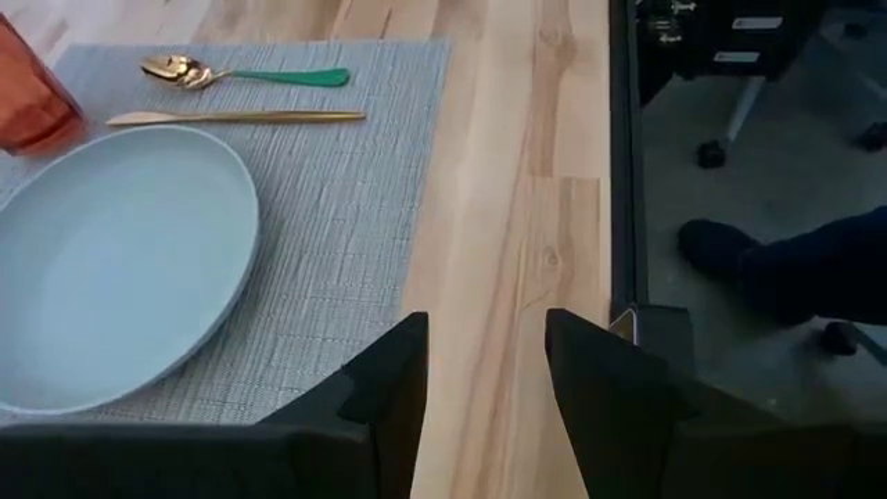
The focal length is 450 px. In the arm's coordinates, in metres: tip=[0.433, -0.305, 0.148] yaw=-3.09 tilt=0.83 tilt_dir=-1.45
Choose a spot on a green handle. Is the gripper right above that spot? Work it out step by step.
Green handle: at (330, 76)
Spot straight below the gripper: (486, 415)
Error right in the picture ≈ -0.115 m
Error up in the picture ≈ 0.256 m
Picture right, in the arm's axes = (cos(yaw), sin(yaw)) = (cos(-3.09), sin(-3.09)) = (-0.999, -0.052)
Picture up, in the arm's axes = (-sin(yaw), cos(yaw)) = (0.052, -0.999)
Move = error right × picture right + error up × picture up = -0.115 × (-0.999, -0.052) + 0.256 × (0.052, -0.999) = (0.128, -0.250) m
Goal = tip + move = (0.433, -0.305) + (0.128, -0.250) = (0.561, -0.555) m
Distance to move = √(0.128² + (-0.250)²) = 0.281 m
Lined up (within 0.02 m)? 0.281 ≥ 0.02, so no
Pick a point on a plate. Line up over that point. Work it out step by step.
Plate: at (130, 223)
Spot straight below the gripper: (486, 415)
Error right in the picture ≈ -0.240 m
Error up in the picture ≈ 0.126 m
Picture right, in the arm's axes = (cos(yaw), sin(yaw)) = (cos(-3.09), sin(-3.09)) = (-0.999, -0.052)
Picture up, in the arm's axes = (-sin(yaw), cos(yaw)) = (0.052, -0.999)
Move = error right × picture right + error up × picture up = -0.240 × (-0.999, -0.052) + 0.126 × (0.052, -0.999) = (0.246, -0.113) m
Goal = tip + move = (0.433, -0.305) + (0.246, -0.113) = (0.679, -0.418) m
Distance to move = √(0.246² + (-0.113)²) = 0.271 m
Lined up before moving (within 0.02 m)? 0.271 ≥ 0.02, so no
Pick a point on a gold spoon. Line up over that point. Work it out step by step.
Gold spoon: at (173, 68)
Spot straight below the gripper: (486, 415)
Error right in the picture ≈ -0.245 m
Error up in the picture ≈ 0.268 m
Picture right, in the arm's axes = (cos(yaw), sin(yaw)) = (cos(-3.09), sin(-3.09)) = (-0.999, -0.052)
Picture up, in the arm's axes = (-sin(yaw), cos(yaw)) = (0.052, -0.999)
Move = error right × picture right + error up × picture up = -0.245 × (-0.999, -0.052) + 0.268 × (0.052, -0.999) = (0.259, -0.255) m
Goal = tip + move = (0.433, -0.305) + (0.259, -0.255) = (0.692, -0.560) m
Distance to move = √(0.259² + (-0.255)²) = 0.363 m
Lined up before moving (within 0.02 m)? 0.363 ≥ 0.02, so no
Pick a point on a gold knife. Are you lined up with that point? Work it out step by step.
Gold knife: at (302, 117)
Spot straight below the gripper: (486, 415)
Error right in the picture ≈ -0.131 m
Error up in the picture ≈ 0.215 m
Picture right, in the arm's axes = (cos(yaw), sin(yaw)) = (cos(-3.09), sin(-3.09)) = (-0.999, -0.052)
Picture up, in the arm's axes = (-sin(yaw), cos(yaw)) = (0.052, -0.999)
Move = error right × picture right + error up × picture up = -0.131 × (-0.999, -0.052) + 0.215 × (0.052, -0.999) = (0.142, -0.208) m
Goal = tip + move = (0.433, -0.305) + (0.142, -0.208) = (0.575, -0.513) m
Distance to move = √(0.142² + (-0.208)²) = 0.252 m
Lined up (within 0.02 m)? 0.252 ≥ 0.02, so no
